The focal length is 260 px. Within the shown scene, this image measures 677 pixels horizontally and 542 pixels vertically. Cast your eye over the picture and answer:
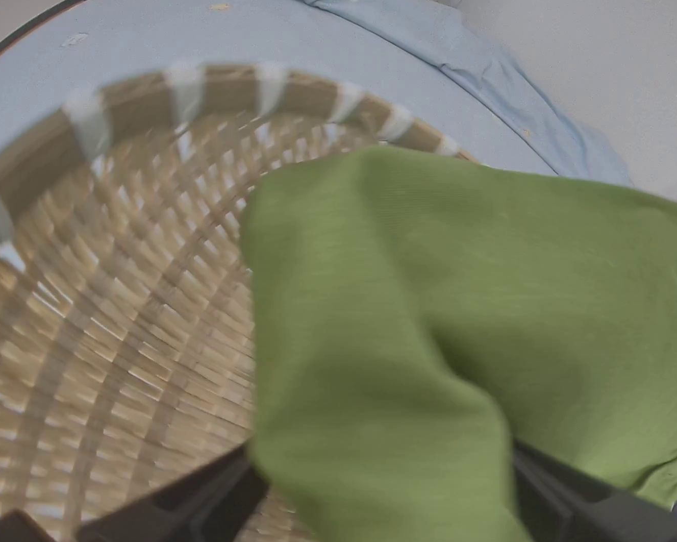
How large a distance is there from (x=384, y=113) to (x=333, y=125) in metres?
0.021

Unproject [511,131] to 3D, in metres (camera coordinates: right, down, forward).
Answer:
(0.265, -0.231, 0.343)

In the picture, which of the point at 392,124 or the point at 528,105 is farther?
the point at 528,105

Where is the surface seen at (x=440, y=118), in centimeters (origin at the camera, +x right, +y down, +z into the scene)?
(11.2, -18.1, 27.2)

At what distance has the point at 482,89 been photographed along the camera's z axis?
34.3 cm

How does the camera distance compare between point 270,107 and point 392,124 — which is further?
point 392,124

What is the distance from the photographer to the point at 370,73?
0.269m

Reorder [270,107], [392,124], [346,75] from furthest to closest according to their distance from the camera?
[346,75] → [392,124] → [270,107]

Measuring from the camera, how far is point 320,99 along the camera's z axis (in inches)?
3.38

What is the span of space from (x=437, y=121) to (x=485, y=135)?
0.087 meters

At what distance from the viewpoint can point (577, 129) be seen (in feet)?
1.120

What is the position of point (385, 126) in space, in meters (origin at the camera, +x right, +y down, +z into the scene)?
(0.018, -0.060, 0.102)

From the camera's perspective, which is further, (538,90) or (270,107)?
(538,90)

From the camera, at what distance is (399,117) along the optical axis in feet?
0.331

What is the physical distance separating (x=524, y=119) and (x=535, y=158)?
0.265ft

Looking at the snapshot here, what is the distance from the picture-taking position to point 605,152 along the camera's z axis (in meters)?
0.430

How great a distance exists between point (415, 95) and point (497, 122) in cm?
16.5

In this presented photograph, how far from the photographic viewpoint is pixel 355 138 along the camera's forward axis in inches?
4.11

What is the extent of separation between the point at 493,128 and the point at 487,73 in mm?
131

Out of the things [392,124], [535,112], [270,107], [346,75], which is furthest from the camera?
[535,112]

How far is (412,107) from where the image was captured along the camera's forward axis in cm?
26.2

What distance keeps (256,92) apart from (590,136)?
76.8cm

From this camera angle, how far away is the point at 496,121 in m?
0.336
